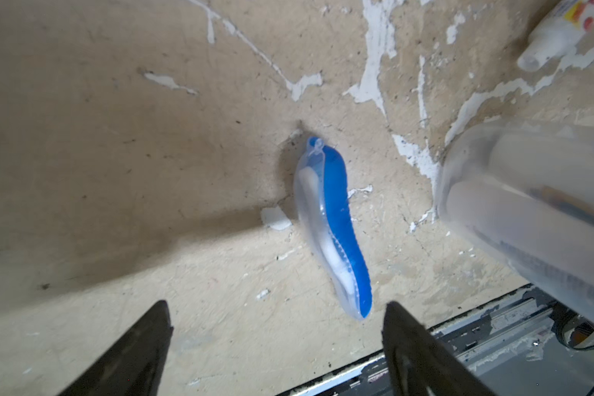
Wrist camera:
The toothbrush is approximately 2.2 cm in width.
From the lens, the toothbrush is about 11.9 cm away.
